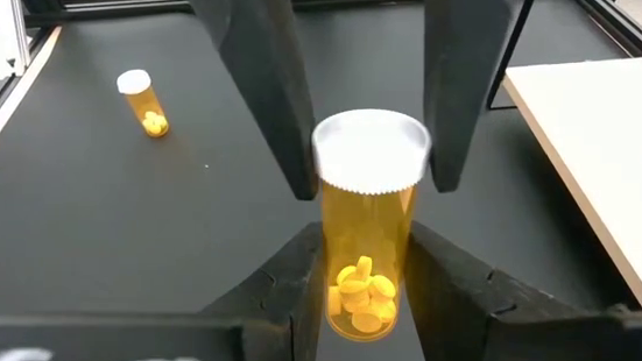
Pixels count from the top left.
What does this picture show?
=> A dark gripper is around an amber pill bottle with a white cap, while a second similar bottle rests on a dark surface in the background.
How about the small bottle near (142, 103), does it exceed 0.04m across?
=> no
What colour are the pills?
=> Yellow
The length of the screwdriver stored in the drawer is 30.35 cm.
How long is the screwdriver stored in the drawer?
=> The screwdriver is 30.35 cm long.
